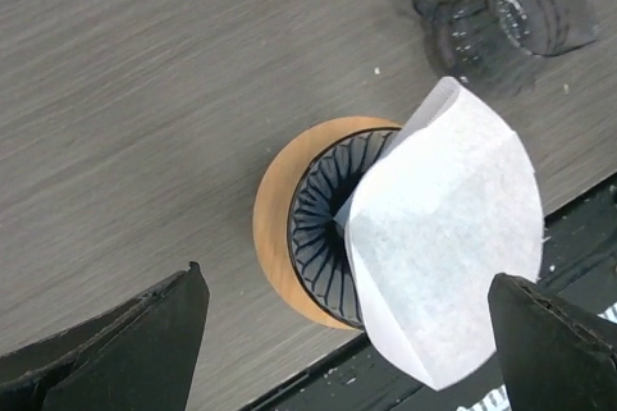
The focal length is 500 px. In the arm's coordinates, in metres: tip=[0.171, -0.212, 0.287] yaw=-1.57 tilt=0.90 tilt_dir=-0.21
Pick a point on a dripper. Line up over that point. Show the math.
Dripper: at (316, 233)
Spot straight below the gripper: (309, 263)
Error right in the picture ≈ 0.004 m
Error up in the picture ≈ 0.013 m
Picture right, in the arm's axes = (cos(yaw), sin(yaw)) = (cos(-1.57), sin(-1.57)) = (0.001, -1.000)
Picture up, in the arm's axes = (-sin(yaw), cos(yaw)) = (1.000, 0.001)
Move = error right × picture right + error up × picture up = 0.004 × (0.001, -1.000) + 0.013 × (1.000, 0.001) = (0.013, -0.004) m
Target = tip + move = (0.171, -0.212) + (0.013, -0.004) = (0.184, -0.216) m
Distance to move = √(0.013² + (-0.004)²) = 0.014 m
Lined up before moving (within 0.02 m)? 0.014 < 0.02, so yes
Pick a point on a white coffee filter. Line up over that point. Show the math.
White coffee filter: at (451, 233)
Spot straight below the gripper: (309, 263)
Error right in the picture ≈ 0.054 m
Error up in the picture ≈ 0.014 m
Picture right, in the arm's axes = (cos(yaw), sin(yaw)) = (cos(-1.57), sin(-1.57)) = (0.001, -1.000)
Picture up, in the arm's axes = (-sin(yaw), cos(yaw)) = (1.000, 0.001)
Move = error right × picture right + error up × picture up = 0.054 × (0.001, -1.000) + 0.014 × (1.000, 0.001) = (0.014, -0.054) m
Target = tip + move = (0.171, -0.212) + (0.014, -0.054) = (0.185, -0.266) m
Distance to move = √(0.014² + (-0.054)²) = 0.056 m
Lined up before moving (within 0.02 m)? 0.056 ≥ 0.02, so no
